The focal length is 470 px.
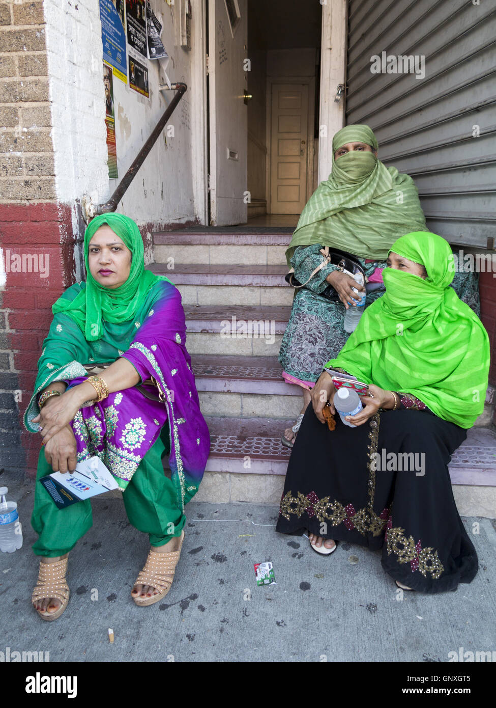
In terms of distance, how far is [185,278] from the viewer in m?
3.37

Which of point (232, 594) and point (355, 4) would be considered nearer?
point (232, 594)

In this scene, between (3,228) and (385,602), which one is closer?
(385,602)

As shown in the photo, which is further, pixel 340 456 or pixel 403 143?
pixel 403 143

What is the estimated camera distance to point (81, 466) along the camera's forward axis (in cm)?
163

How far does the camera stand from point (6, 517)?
193 cm

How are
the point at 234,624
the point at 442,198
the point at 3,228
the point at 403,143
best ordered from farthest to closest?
the point at 403,143
the point at 442,198
the point at 3,228
the point at 234,624

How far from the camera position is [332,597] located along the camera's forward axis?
67.2 inches

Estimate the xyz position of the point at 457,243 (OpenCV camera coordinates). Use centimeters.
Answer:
(116, -61, 263)

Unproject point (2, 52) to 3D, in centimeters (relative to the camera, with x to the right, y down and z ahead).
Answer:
(-107, -131, 207)

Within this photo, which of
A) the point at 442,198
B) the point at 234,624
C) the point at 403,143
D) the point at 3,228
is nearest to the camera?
the point at 234,624

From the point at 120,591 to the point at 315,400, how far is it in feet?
3.34

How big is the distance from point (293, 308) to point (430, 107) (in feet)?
5.41

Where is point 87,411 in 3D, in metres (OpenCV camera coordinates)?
(-0.57, 0.20, 1.68)

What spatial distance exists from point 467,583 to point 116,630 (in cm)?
126

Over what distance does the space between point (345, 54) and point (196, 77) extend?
1.39 m

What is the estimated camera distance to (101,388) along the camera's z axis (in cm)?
165

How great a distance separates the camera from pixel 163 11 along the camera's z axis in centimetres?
362

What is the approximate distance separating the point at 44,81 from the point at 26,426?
58.2 inches

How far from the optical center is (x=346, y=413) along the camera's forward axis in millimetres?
1698

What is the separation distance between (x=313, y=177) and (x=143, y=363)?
890 centimetres

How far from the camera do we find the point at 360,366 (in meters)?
1.99

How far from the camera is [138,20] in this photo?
3.13 m
